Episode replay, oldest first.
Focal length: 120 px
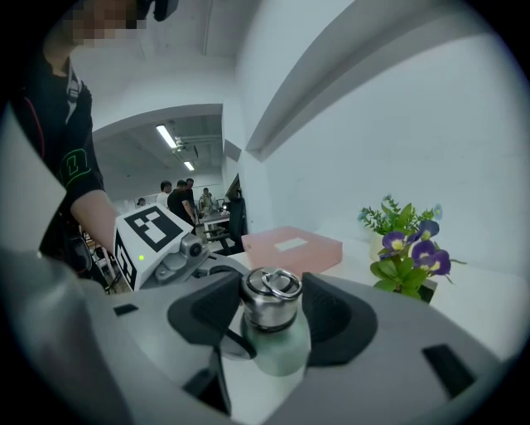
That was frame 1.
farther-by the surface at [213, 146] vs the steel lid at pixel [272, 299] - 347.3 centimeters
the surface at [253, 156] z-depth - 121.0 centimeters
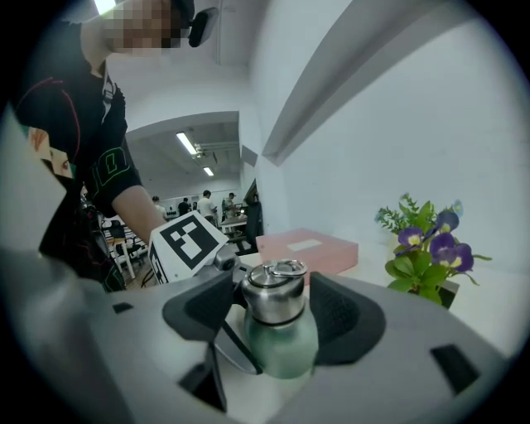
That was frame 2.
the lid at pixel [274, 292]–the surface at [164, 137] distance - 395.5 centimeters
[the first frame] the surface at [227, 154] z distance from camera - 144.4 centimeters
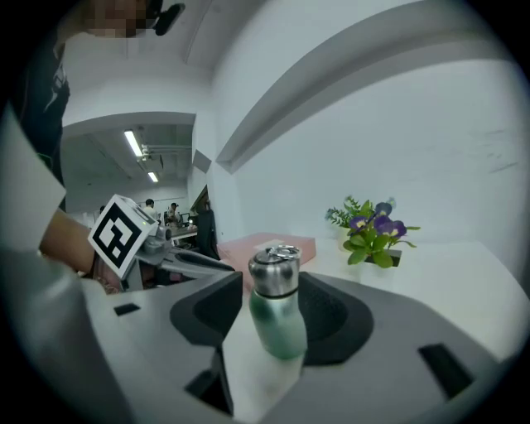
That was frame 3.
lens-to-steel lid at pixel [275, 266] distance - 10.6 centimeters
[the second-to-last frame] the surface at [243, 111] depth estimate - 123.9 centimeters
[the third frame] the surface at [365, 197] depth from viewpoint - 38.6 centimeters
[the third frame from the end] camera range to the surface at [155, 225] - 10.9 centimeters
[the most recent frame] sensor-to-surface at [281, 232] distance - 77.0 centimeters
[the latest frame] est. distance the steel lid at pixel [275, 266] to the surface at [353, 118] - 55.5 centimeters
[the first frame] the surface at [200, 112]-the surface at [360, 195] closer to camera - The surface at [360, 195]
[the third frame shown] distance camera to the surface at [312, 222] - 58.6 centimeters
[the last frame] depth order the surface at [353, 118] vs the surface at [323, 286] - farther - The surface at [353, 118]
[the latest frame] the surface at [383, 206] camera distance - 16.8 centimeters
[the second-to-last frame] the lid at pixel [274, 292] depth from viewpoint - 8.1 centimeters
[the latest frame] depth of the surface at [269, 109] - 59.0 centimeters
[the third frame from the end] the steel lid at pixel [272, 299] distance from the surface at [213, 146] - 447.7 centimeters
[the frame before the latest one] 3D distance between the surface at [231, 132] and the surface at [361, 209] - 343.7 centimeters
